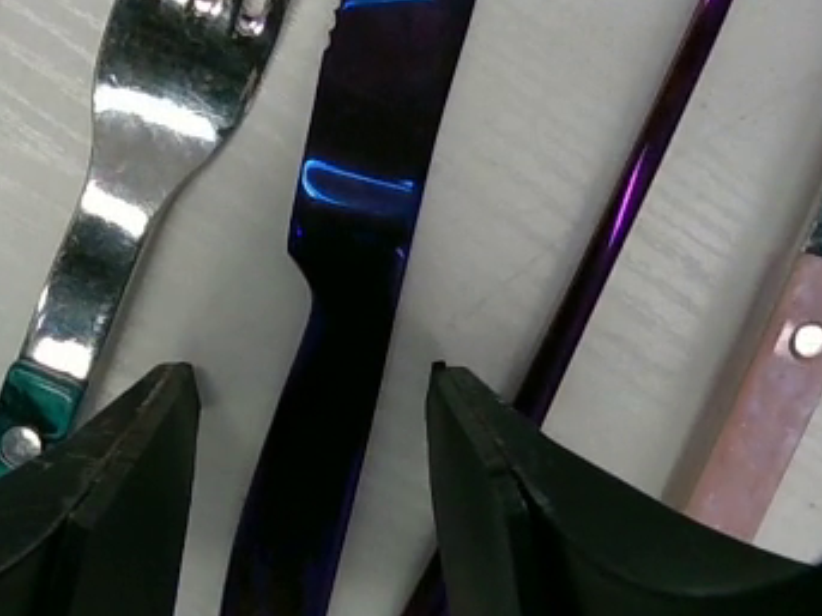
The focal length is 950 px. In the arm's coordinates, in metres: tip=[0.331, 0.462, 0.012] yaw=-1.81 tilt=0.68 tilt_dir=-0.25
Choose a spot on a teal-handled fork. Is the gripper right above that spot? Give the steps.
Teal-handled fork: pixel (185, 51)
Where the gripper would land: (308, 383)
Offset right in the picture ≈ -0.018 m
Offset up in the picture ≈ 0.051 m
Picture right, in the arm's axes = (cos(yaw), sin(yaw)) = (cos(-1.81), sin(-1.81)) = (-0.237, -0.972)
Picture up, in the arm's axes = (-sin(yaw), cos(yaw)) = (0.972, -0.237)
Move = offset right · picture right + offset up · picture up = -0.018 · (-0.237, -0.972) + 0.051 · (0.972, -0.237) = (0.054, 0.005) m
Target = tip + move = (0.331, 0.462) + (0.054, 0.005) = (0.385, 0.467) m
Length of the move = √(0.054² + 0.005²) = 0.054 m
Lined up (within 0.02 m)? 0.054 ≥ 0.02, so no
